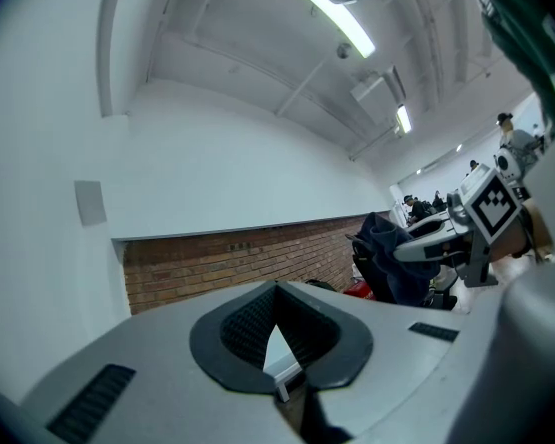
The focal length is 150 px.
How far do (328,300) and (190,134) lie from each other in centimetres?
141.0

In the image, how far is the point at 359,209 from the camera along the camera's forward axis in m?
2.331

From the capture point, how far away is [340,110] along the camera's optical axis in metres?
2.136

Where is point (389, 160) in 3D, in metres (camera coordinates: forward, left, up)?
(3.462, -3.133, 1.654)

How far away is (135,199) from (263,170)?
3.399 feet

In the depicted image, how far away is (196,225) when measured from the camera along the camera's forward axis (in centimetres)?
85.6

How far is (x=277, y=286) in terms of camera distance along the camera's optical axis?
0.102 metres

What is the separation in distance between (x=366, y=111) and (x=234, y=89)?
198.6cm

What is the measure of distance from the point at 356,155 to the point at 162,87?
3781 mm

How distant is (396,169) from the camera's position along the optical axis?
11.390ft

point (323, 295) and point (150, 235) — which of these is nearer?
point (323, 295)

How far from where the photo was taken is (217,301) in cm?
7.8

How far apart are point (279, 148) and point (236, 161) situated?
66.8 centimetres

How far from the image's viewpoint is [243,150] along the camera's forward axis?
129.3 cm

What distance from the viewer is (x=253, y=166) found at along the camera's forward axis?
1.295m

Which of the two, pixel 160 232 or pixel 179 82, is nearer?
pixel 160 232

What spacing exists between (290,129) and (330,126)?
102.5cm

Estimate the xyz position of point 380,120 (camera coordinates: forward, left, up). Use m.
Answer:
(2.049, -1.852, 1.763)

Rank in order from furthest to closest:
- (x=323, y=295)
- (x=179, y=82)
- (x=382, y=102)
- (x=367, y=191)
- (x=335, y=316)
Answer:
(x=367, y=191) → (x=382, y=102) → (x=179, y=82) → (x=323, y=295) → (x=335, y=316)

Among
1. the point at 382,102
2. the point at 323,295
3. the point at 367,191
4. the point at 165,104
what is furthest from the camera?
the point at 367,191

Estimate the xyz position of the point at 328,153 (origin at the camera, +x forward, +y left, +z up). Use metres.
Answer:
(2.444, -0.911, 1.201)

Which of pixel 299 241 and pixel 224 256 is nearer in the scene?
pixel 224 256

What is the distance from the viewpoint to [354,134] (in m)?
2.766
